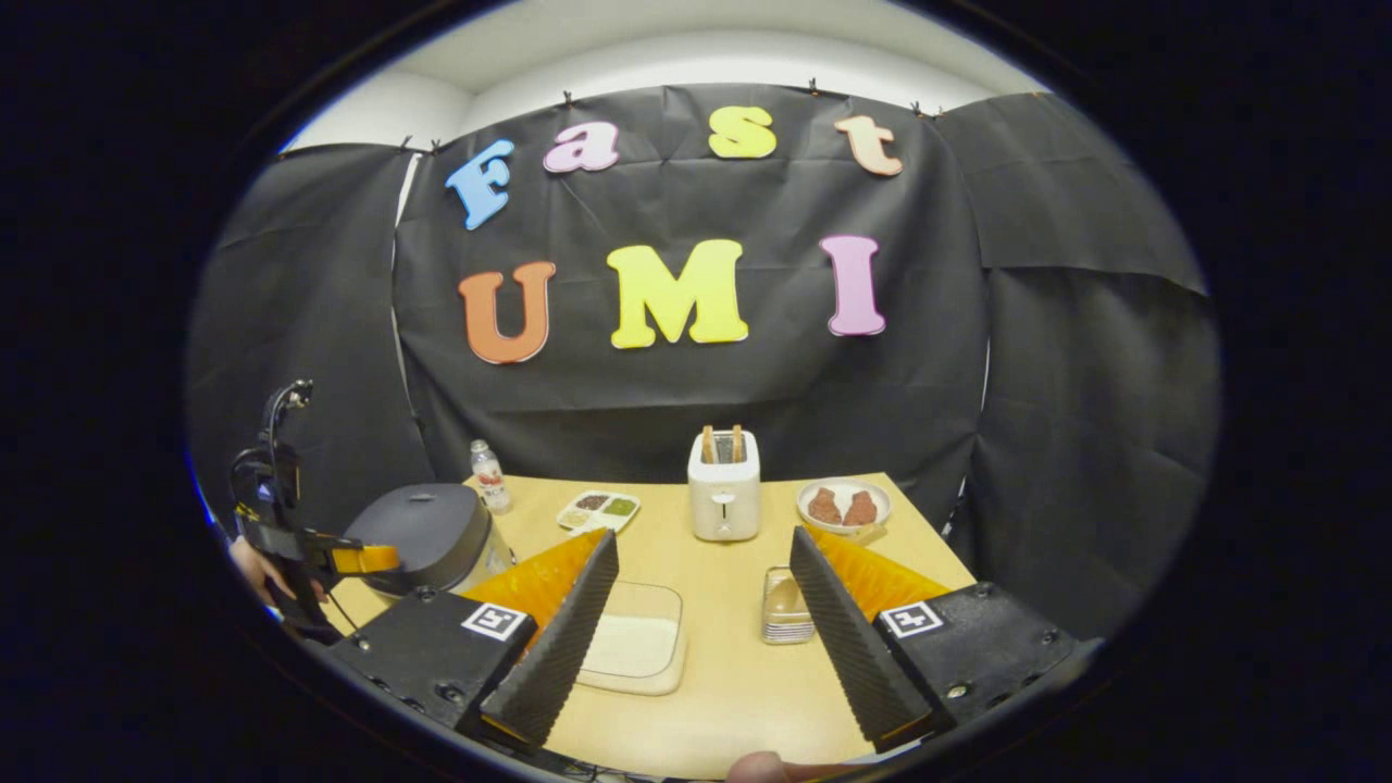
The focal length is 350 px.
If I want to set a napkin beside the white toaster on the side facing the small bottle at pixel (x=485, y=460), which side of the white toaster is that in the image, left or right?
left
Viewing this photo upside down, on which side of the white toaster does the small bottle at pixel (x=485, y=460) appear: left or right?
right
